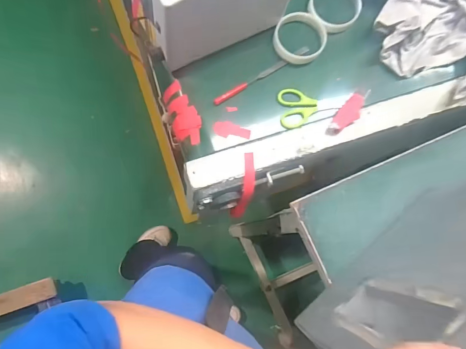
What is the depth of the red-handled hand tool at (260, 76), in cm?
53.5
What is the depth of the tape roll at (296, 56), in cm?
53.8
